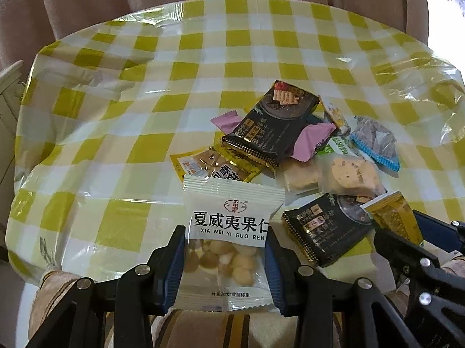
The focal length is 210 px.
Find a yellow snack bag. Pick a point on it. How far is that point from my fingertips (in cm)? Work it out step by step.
Where the fingertips would meet: at (222, 231), depth ≈ 13.1 cm
Yellow snack bag: at (218, 160), depth ≈ 21.6 cm
Ahead = object depth - fingertip depth = 21.6 - 13.1 = 8.5 cm
Right of the fingertips ≈ -0.5 cm
Down from the fingertips ≈ -5.2 cm
Distance = √(ahead² + right² + down²) = √(8.5² + (-0.5)² + (-5.2)²) = 10.0 cm
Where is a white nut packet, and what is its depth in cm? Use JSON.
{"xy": [229, 215], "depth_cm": 10.5}
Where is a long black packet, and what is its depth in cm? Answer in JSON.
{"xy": [331, 224], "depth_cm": 15.8}
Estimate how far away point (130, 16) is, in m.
0.41
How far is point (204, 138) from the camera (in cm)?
25.6
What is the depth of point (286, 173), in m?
0.19
